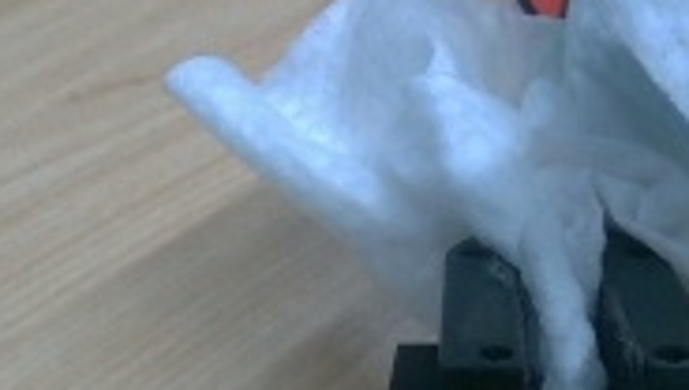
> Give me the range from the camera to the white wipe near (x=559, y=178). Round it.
0.09 meters
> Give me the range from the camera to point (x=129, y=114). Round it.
0.20 meters
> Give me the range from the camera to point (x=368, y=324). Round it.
0.16 meters
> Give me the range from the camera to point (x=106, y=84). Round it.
0.21 meters
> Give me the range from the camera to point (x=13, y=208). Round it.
0.18 meters
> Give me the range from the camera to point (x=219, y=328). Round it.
0.16 meters
